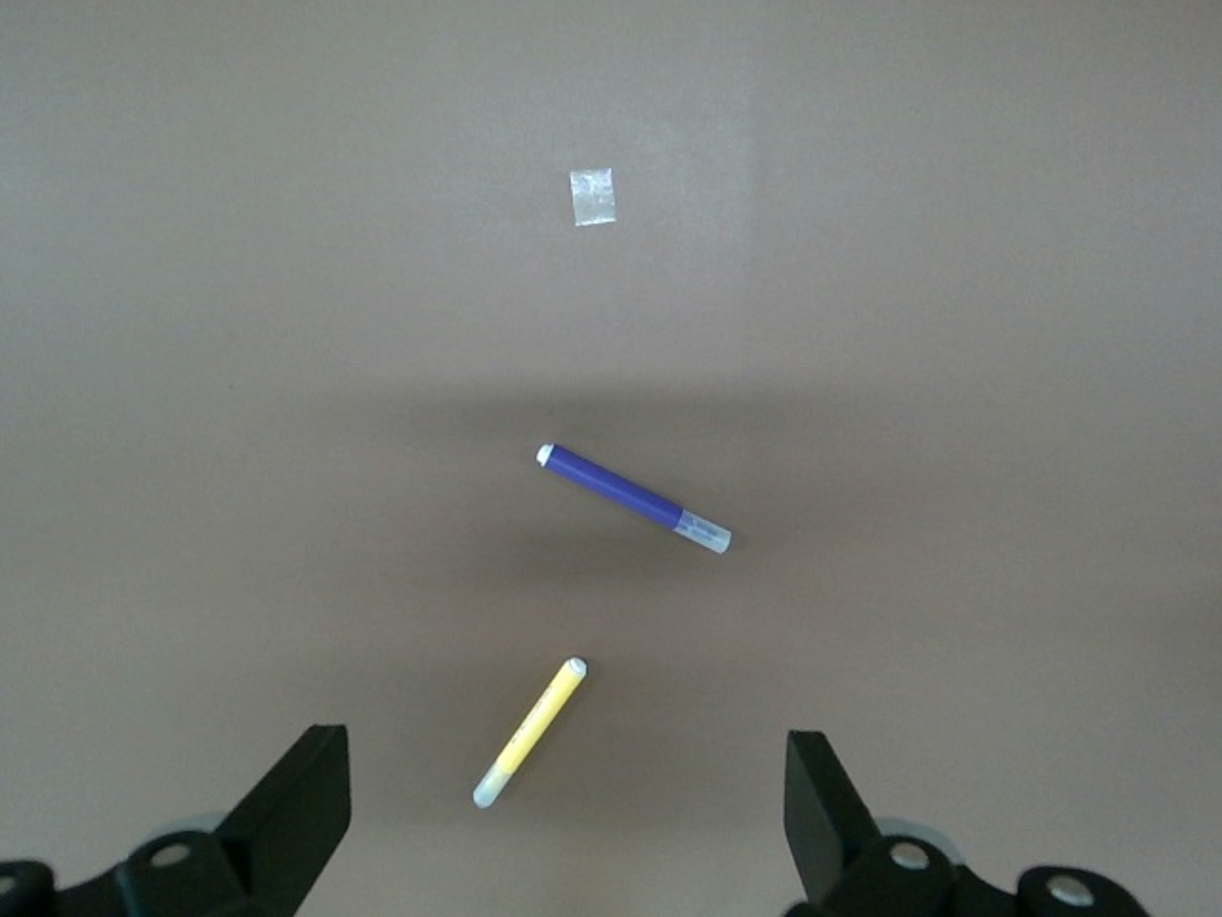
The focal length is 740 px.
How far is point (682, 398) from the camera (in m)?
0.454
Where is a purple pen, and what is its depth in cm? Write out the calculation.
Position in the image: (554, 457)
Endpoints: (539, 450), (728, 545)
Apparent size = √((728 − 539)² + (545 − 450)²) = 212 px
Actual size ≈ 13.4 cm
Depth = focal length × actual size / apparent size = 740 × 13.4 / 212 = 46.8 cm
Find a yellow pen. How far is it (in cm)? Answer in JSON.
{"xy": [554, 698], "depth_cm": 49.9}
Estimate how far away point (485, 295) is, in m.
0.441
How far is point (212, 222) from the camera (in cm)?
43.3
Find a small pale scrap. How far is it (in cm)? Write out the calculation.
Position in the image: (592, 182)
Endpoints: (590, 171), (596, 224)
Apparent size = √((596 − 590)² + (224 − 171)²) = 53 px
Actual size ≈ 3.0 cm
Depth = focal length × actual size / apparent size = 740 × 3.0 / 53 = 41.9 cm
